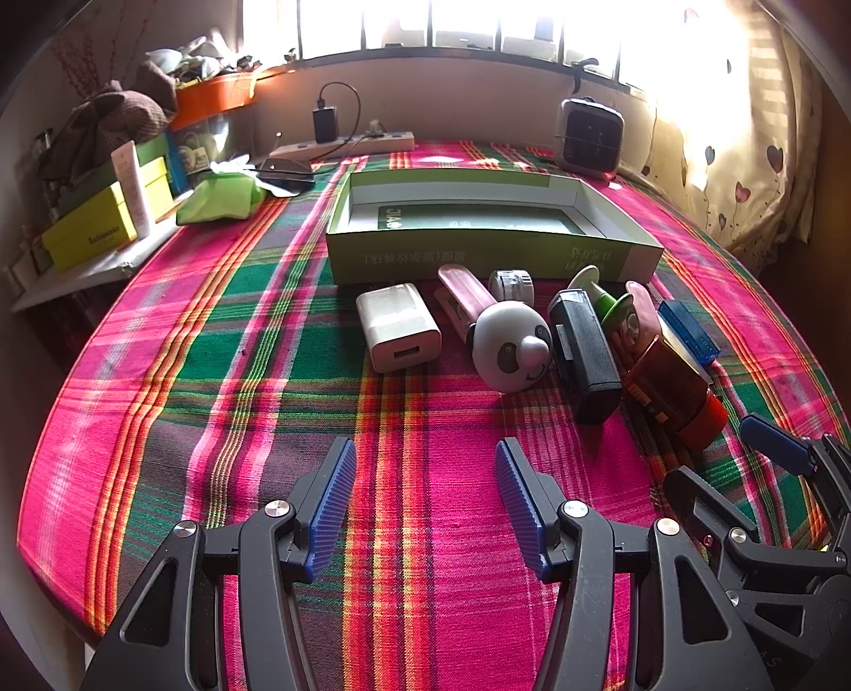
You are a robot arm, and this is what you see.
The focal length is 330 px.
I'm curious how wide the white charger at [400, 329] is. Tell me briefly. Looks like 3.2 cm.
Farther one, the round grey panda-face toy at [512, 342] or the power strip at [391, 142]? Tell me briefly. The power strip lies farther out.
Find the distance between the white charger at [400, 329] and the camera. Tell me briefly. Its depth is about 14.4 cm.
